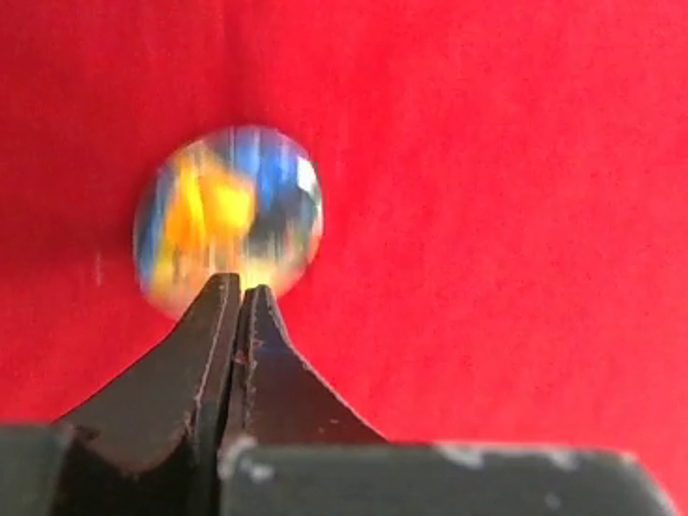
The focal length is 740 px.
> Depth comparison between the surface at 103,6 and the surface at 146,247: which is farther?
surface at 146,247
> Find the depth of the surface at 206,68. Use metres.
0.135
> How far does the surface at 440,324 lie from the point of view of this shot, in metres?
0.220
> Let me know the depth of the surface at 107,79. Use metres.
0.126
> What's the depth of the surface at 404,10 in this frame, in metres?
0.151
> Depth to the surface at 98,0, please. Use metres.
0.118
